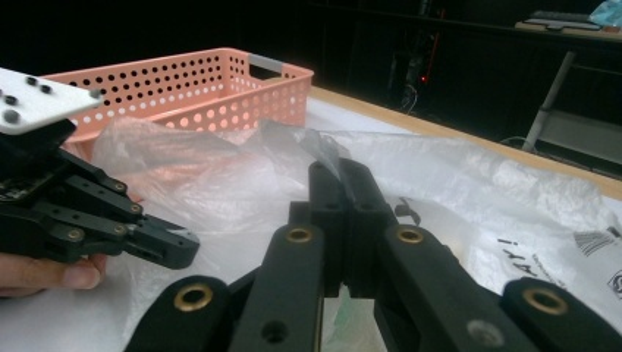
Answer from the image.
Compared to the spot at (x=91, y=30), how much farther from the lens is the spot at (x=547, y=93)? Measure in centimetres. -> 52.5
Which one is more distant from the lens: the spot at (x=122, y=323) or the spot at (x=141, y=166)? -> spot at (x=141, y=166)
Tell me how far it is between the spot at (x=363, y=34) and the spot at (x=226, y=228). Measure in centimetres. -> 164.5
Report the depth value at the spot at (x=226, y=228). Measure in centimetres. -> 25.4
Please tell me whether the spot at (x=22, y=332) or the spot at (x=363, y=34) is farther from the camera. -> spot at (x=363, y=34)
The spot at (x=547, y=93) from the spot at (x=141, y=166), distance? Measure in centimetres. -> 165.0
